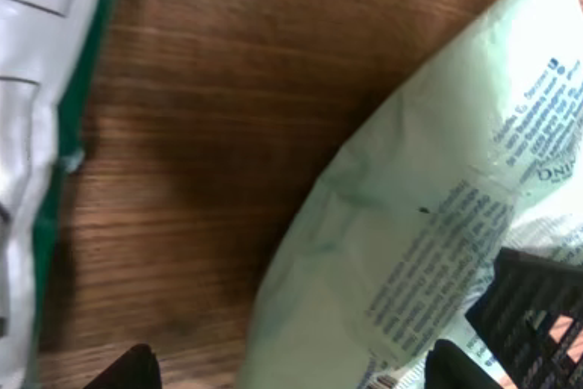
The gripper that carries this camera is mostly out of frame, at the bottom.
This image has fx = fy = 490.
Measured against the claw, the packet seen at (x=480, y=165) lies right.
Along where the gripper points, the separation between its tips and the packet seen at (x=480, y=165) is 1.6 cm.
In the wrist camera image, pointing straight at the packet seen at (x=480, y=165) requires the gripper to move up.
